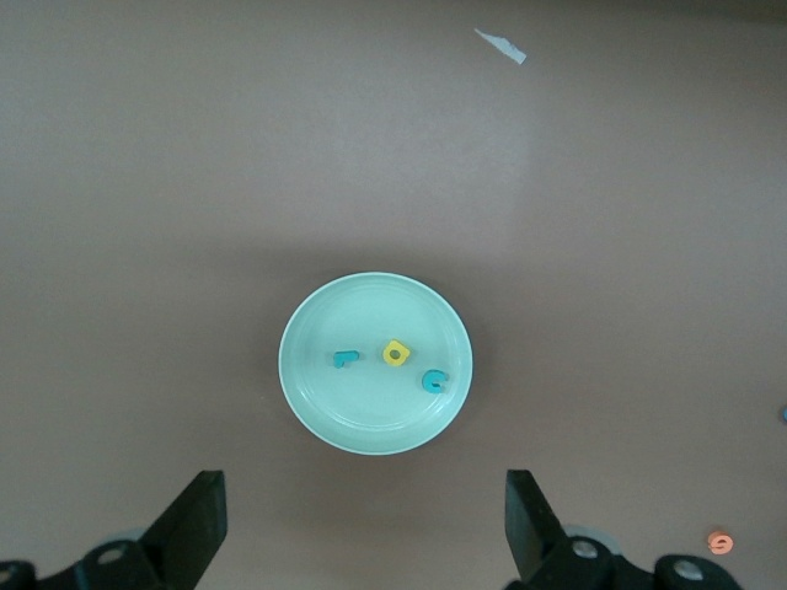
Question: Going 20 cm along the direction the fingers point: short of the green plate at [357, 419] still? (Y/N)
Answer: Y

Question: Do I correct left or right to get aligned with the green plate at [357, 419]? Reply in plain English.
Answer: To grasp the green plate at [357, 419], the jaws have to slide left.

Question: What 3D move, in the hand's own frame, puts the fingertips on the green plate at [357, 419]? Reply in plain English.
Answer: In the end effector's own frame, reaching the green plate at [357, 419] takes a move of 3.4 cm left, 9.9 cm down and 35.0 cm forward.

